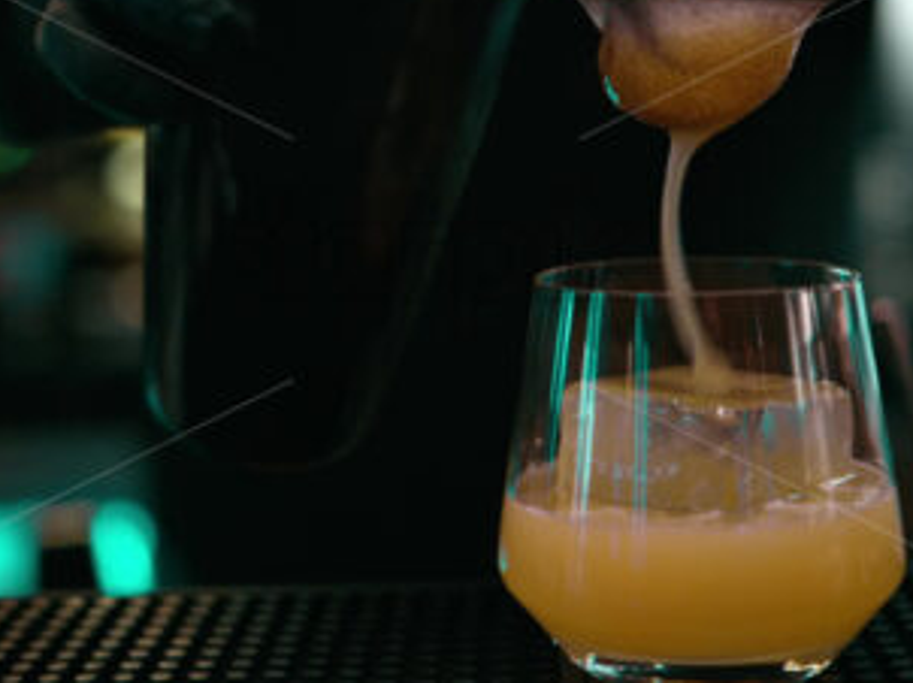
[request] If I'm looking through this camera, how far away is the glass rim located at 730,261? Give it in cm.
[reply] 54.1 centimetres
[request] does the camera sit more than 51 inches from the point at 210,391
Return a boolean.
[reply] false
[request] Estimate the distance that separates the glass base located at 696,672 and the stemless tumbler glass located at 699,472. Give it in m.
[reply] 0.045 metres
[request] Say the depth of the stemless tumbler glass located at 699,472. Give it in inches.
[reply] 19.5 inches
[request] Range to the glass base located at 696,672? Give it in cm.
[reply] 50.3 centimetres
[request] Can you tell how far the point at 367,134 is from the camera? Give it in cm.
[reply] 58.2 centimetres
